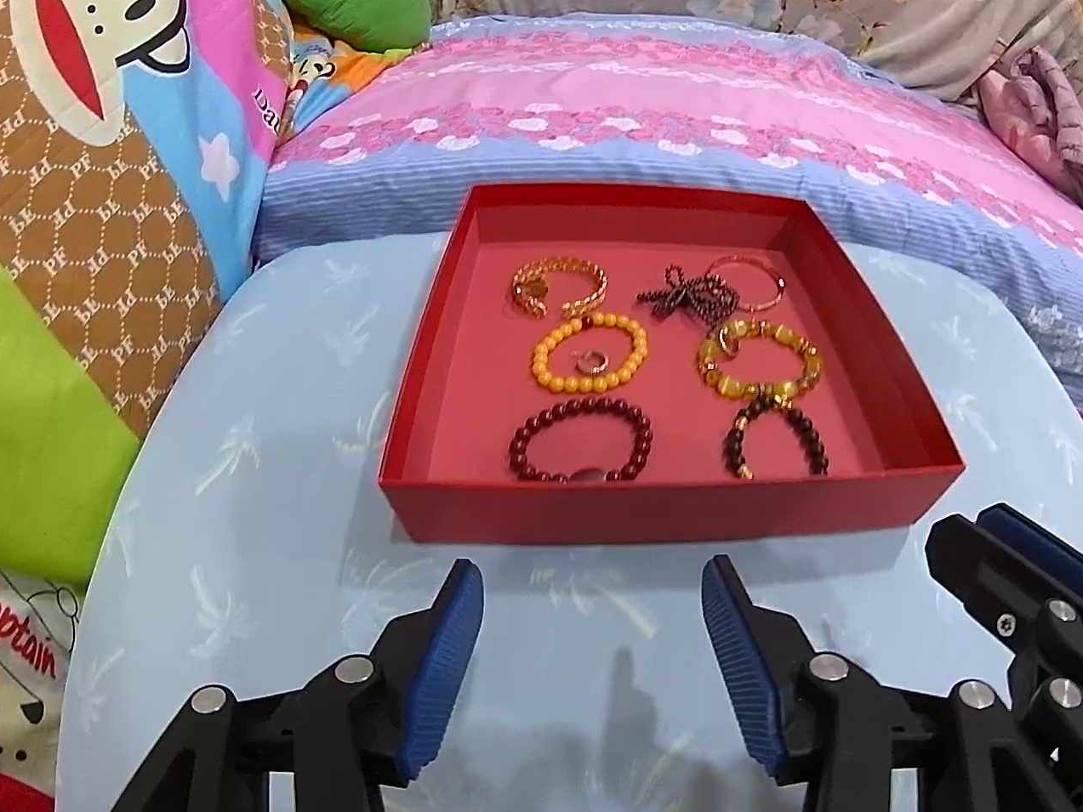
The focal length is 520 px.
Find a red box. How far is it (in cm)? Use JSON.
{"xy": [468, 390], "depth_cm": 27.1}
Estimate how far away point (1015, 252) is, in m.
0.40
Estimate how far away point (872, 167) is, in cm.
45.0
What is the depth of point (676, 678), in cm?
18.3
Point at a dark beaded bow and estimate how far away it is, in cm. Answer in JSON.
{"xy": [709, 298], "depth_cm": 31.8}
